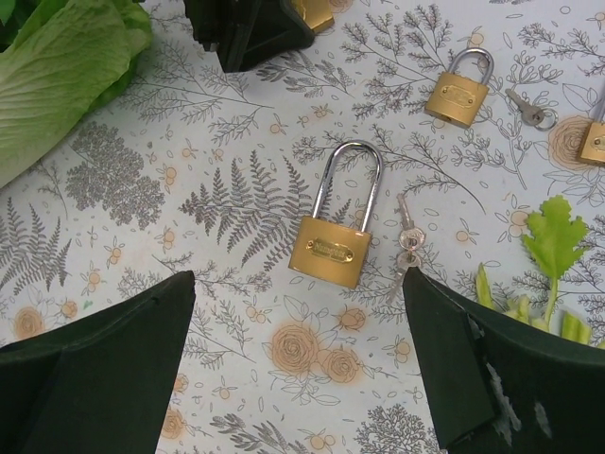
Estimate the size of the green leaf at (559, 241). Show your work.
Physical size ≈ 4.3 cm
Opposite edges: (534, 212), (575, 260)
Size in pixels = √((575 − 534)² + (260 − 212)²) = 63 px
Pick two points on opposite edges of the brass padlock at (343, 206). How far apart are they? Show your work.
Physical size ≈ 11.4 cm
Opposite edges: (321, 278), (364, 142)
Size in pixels = √((364 − 321)² + (278 − 142)²) = 143 px
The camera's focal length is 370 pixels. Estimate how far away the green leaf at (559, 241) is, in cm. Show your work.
Depth = focal length × physical size / size in pixels = 370 × 4.3 / 63 = 25.3 cm
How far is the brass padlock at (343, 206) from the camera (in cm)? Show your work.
Depth = focal length × physical size / size in pixels = 370 × 11.4 / 143 = 29.5 cm
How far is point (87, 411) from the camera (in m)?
0.076
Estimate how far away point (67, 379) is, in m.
0.070
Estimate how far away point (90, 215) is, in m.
0.370
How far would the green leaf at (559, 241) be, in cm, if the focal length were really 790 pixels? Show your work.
Depth = focal length × physical size / size in pixels = 790 × 4.3 / 63 = 53.9 cm
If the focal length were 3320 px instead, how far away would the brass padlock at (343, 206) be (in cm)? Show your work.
Depth = focal length × physical size / size in pixels = 3320 × 11.4 / 143 = 264.7 cm
